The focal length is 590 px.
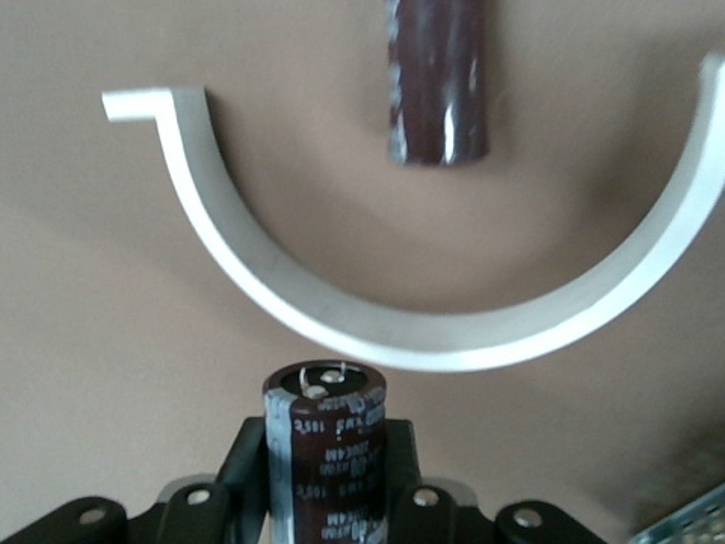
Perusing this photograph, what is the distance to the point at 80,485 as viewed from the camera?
301mm

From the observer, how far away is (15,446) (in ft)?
0.997

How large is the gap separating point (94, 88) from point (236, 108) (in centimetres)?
5.7

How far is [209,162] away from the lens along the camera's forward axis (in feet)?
0.633

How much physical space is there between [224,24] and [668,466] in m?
0.209

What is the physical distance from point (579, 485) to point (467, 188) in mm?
118

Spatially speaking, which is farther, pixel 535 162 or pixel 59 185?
pixel 59 185

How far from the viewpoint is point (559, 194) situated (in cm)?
17.6

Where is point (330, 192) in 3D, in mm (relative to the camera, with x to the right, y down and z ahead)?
(-11, -27, 197)

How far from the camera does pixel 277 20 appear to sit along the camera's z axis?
0.179 m

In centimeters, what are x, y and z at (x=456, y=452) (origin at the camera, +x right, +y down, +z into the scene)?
(3.6, 6.8, 22.4)

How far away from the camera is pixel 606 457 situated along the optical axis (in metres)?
0.207

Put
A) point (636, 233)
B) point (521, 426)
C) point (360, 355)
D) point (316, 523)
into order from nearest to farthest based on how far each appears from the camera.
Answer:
point (316, 523), point (636, 233), point (360, 355), point (521, 426)

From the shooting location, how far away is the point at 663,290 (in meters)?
0.178

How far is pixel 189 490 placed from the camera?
4.82 inches

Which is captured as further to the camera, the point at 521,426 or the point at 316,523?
the point at 521,426

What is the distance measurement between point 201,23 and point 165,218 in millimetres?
73

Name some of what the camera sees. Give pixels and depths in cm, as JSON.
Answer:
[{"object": "upright brown capacitor", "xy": [325, 476], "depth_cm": 13.4}, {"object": "white curved bracket", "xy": [464, 327], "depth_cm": 19.4}]
